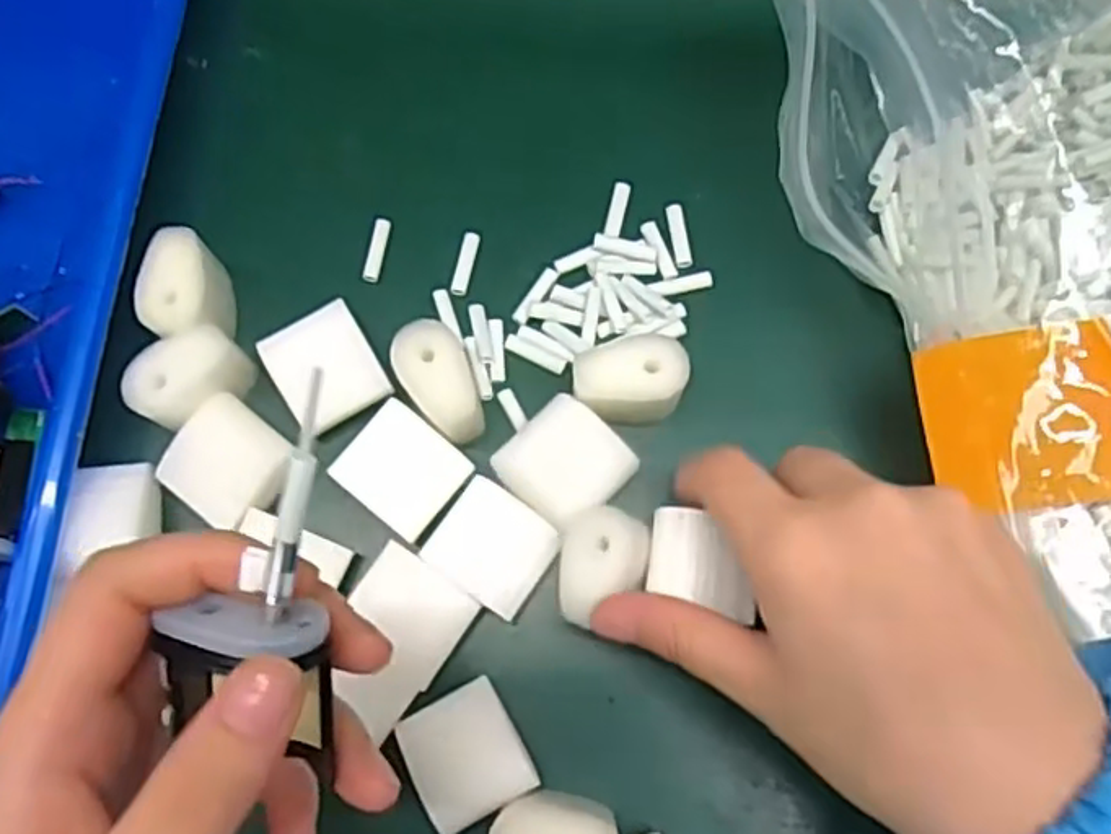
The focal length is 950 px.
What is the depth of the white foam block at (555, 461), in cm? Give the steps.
Edge pixels: (524, 502), (607, 424)
Actual span ≈ 3.7 cm
Span in the image = √((607 - 524)² + (502 - 424)²) = 114 px
Distance = focal length × actual span / span in the image = 950 × 3.7 / 114 = 30.8 cm
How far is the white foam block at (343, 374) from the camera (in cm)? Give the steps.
Edge pixels: (296, 321), (352, 416)
Actual span ≈ 3.7 cm
Span in the image = √((352 - 296)² + (416 - 321)²) = 110 px
Distance = focal length × actual span / span in the image = 950 × 3.7 / 110 = 32.0 cm
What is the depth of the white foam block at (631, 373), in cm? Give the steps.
Edge pixels: (572, 375), (690, 375)
Actual span ≈ 3.9 cm
Span in the image = 690 - 572 = 118 px
Distance = focal length × actual span / span in the image = 950 × 3.9 / 118 = 31.4 cm
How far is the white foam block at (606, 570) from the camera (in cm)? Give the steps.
Edge pixels: (589, 509), (589, 628)
Actual span ≈ 3.6 cm
Span in the image = 628 - 509 = 119 px
Distance = focal length × actual span / span in the image = 950 × 3.6 / 119 = 28.7 cm
